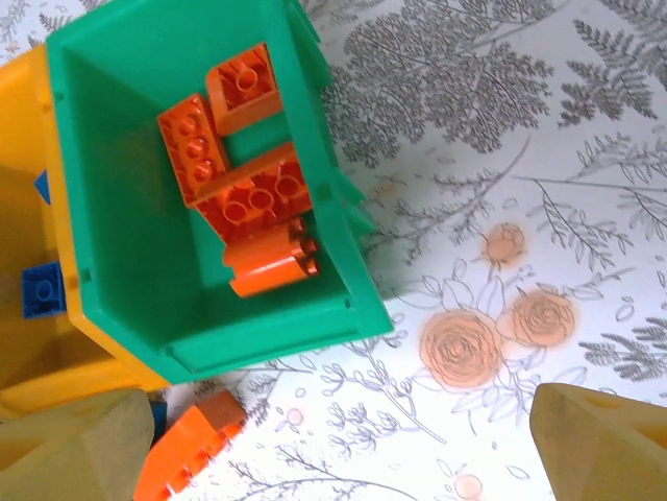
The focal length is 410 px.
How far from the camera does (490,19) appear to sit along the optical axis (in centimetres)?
21.3

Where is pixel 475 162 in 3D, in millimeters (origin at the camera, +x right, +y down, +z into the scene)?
(71, -45, 208)

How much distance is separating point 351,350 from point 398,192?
0.088 m

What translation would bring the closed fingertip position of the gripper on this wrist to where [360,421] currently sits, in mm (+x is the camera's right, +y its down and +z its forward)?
(11, 54, 120)

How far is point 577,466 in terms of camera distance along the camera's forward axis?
0.078m

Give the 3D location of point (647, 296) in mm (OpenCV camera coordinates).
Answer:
(139, 21, 180)

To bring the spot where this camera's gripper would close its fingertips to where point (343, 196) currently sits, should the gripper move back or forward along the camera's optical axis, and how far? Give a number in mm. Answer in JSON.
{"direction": "forward", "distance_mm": 62}

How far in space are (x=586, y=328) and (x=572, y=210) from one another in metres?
0.055

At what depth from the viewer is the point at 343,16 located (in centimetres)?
23.8

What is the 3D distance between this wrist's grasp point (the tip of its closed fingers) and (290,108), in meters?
0.111

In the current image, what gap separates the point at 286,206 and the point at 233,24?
0.096m

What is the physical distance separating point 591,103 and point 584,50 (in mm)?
28

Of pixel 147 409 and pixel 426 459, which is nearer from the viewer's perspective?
pixel 147 409

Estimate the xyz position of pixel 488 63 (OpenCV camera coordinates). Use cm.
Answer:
(7.9, -9.8, 21.1)

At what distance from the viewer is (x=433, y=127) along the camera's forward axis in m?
0.216

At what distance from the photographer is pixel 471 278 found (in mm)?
203

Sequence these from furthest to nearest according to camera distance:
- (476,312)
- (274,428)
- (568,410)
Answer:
1. (274,428)
2. (476,312)
3. (568,410)

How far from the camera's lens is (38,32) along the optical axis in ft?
1.038

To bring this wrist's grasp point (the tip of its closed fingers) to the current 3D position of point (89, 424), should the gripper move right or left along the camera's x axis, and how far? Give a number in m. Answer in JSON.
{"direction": "left", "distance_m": 0.046}

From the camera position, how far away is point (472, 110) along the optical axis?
211mm

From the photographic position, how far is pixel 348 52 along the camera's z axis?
0.772ft

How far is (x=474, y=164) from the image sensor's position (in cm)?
20.8

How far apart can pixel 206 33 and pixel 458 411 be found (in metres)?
0.229

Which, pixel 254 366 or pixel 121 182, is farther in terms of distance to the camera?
pixel 254 366

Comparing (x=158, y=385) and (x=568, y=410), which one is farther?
(x=158, y=385)

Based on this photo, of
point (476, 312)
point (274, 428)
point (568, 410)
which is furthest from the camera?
point (274, 428)

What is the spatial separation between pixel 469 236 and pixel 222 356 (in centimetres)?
13.6
